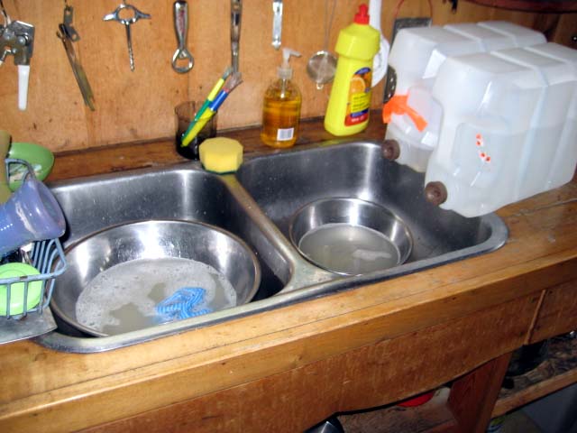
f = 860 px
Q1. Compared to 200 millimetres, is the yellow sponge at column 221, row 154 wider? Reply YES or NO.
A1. NO

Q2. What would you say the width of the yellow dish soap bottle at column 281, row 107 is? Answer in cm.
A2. It measures about 7.5 centimetres.

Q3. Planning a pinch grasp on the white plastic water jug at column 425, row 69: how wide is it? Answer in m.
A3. Just about 0.157 metres.

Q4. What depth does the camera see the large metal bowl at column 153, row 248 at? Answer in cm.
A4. The depth is 160.4 centimetres.

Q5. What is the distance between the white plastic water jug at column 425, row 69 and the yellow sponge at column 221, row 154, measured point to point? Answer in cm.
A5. Around 43.0 centimetres, point to point.

